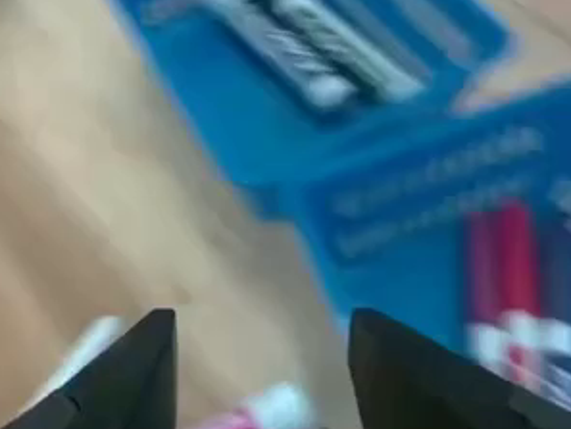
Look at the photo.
Relative to the camera, the spot at (29,149) is deeper than the spot at (243,297) by 1.6 in.
Looking through the camera, the spot at (458,381) is about 3.1 in away.
Measured from the camera, the spot at (545,18) is 12.2 in away.
As far as I can tell, the spot at (543,185) is 9.6 in from the camera.
Seen from the camera, the spot at (24,254) lies at a depth of 10.2 in.
The distance separating the spot at (543,185) and the spot at (243,297) is roughly 4.7 in.
From where the picture was taken, the spot at (145,270) is about 10.0 in away.
